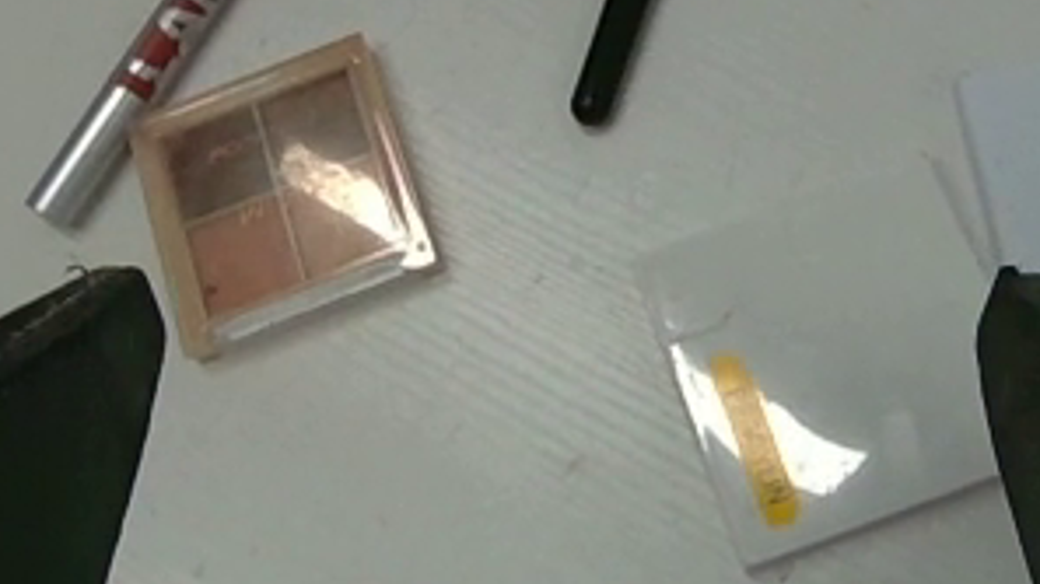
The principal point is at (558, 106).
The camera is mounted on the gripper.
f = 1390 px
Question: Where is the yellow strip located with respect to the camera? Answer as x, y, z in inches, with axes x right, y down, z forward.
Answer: (1.8, 3.0, 12.3)

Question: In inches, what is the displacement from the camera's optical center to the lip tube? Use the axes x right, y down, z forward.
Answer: (-4.0, -1.0, 14.7)

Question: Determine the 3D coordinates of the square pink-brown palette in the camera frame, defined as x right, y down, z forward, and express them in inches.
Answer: (-2.8, 0.9, 14.0)

